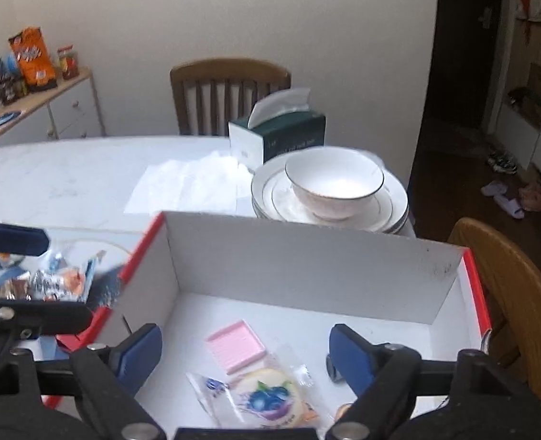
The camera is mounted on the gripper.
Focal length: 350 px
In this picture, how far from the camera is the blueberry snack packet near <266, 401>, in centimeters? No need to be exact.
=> 23 centimeters
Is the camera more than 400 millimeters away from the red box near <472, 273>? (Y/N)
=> N
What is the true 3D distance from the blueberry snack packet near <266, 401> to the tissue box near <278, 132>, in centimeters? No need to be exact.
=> 40 centimeters
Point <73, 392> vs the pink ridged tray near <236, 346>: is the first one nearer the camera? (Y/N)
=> Y
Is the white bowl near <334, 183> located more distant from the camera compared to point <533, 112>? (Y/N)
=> N
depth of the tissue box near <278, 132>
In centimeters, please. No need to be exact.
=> 54 centimeters
